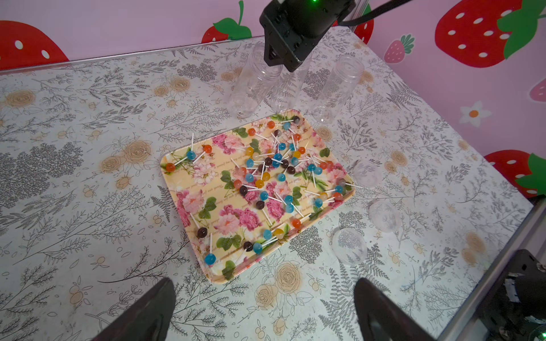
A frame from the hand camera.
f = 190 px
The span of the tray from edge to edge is 11.5 in.
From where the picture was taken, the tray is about 10.1 in away.
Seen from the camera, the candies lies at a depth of 13.0 in.
